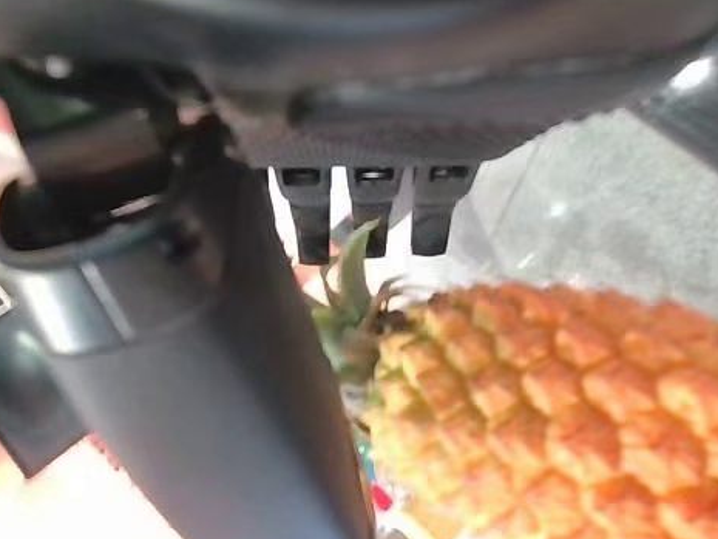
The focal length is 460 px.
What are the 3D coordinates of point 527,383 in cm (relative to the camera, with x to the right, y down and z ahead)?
(5.3, 3.7, 14.9)

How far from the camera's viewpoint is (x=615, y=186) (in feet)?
2.317

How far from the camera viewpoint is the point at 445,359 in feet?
0.547

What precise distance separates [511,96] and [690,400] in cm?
12.4

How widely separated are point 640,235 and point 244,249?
2.590ft

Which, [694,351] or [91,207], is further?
[694,351]

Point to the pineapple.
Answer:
(576, 434)

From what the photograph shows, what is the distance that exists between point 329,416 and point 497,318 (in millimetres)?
104

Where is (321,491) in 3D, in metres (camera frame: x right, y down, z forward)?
(-0.007, 0.039, 0.078)

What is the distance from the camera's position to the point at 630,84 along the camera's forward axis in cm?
5.5

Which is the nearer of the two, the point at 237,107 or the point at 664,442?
the point at 237,107

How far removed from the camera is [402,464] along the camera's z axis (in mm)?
160

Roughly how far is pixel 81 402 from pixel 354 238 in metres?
0.112

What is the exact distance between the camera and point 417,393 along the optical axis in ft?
0.537

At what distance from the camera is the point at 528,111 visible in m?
0.059

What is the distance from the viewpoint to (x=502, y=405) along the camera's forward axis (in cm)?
14.9

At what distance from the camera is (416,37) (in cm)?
4.7
